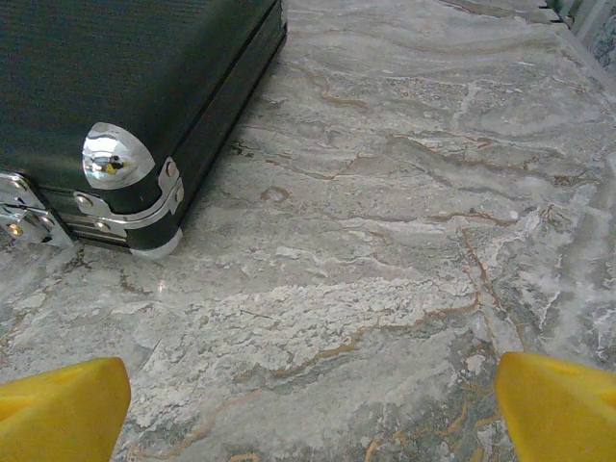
1. Which is the more faraway one, the spot at (427, 295) or the black case at (116, 87)?
The spot at (427, 295)
2. Which is the more faraway one, the spot at (550, 271) or the spot at (486, 141)?
The spot at (486, 141)
3. Which is the more faraway one, the spot at (375, 107) or the spot at (289, 415)?
The spot at (375, 107)
4. Which is the more faraway one, the spot at (320, 186) or the spot at (32, 168)?
The spot at (320, 186)
5. Can you estimate how far the black case at (116, 87) is from the spot at (289, 415)?
134 millimeters
